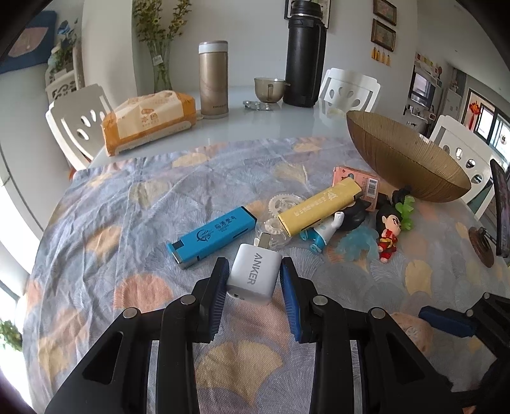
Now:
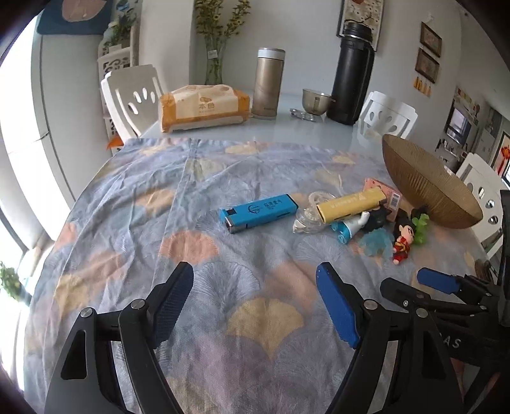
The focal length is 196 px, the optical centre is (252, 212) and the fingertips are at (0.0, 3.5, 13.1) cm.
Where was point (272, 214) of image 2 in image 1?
[226, 237]
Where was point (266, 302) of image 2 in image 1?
[234, 346]
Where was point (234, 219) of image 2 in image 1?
[182, 254]
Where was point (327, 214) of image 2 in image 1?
[292, 225]
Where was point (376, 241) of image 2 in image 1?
[357, 243]
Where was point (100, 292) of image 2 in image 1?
[74, 354]
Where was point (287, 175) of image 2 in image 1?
[242, 180]
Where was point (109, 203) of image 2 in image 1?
[62, 253]
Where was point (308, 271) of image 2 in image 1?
[278, 300]
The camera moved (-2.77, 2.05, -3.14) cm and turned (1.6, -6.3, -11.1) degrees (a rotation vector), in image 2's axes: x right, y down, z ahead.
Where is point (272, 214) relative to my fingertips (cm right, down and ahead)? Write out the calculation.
In image 1: (226, 237)
Lens distortion: small
Without the rotation = (226, 237) rotated by (-1.6, 6.3, 11.1) degrees = (243, 239)
Shift in x = 243 - 272 = -29 px
Pixels from centre = 243 - 252 = -9 px
Depth = (focal length * move right - pixels from centre * move ahead) / shift = (196 * (-2.77) - (-9) * (-3.14)) / (-29) = (-542.92 - 28.26) / (-29) = -571.18 / (-29) = 19.7 cm
Right of the camera = (x - centre x) * depth / focal length = (272 - 252) * 19.7 / 196 = 2.0 cm
Down from the camera = (y - centre y) * depth / focal length = (214 - 212) * 19.7 / 196 = 0.2 cm
Offset = (right, down, depth) - fingertips = (2.0, 0.2, 19.7) - (0.0, 3.5, 13.1) = (2.0, -3.3, 6.6) cm
Would the fingertips close on that exact spot? no
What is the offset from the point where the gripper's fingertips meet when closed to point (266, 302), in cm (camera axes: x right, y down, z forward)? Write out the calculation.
In image 1: (234, 346)
Lens distortion: too large to triangulate
Estimated depth: about 13.8 cm
Right of the camera: about 1.0 cm
Down from the camera: about 6.8 cm
Offset = (right, down, depth) - fingertips = (1.0, 6.8, 13.8) - (0.0, 3.5, 13.1) = (1.0, 3.3, 0.7) cm
Would the fingertips close on that exact spot? no
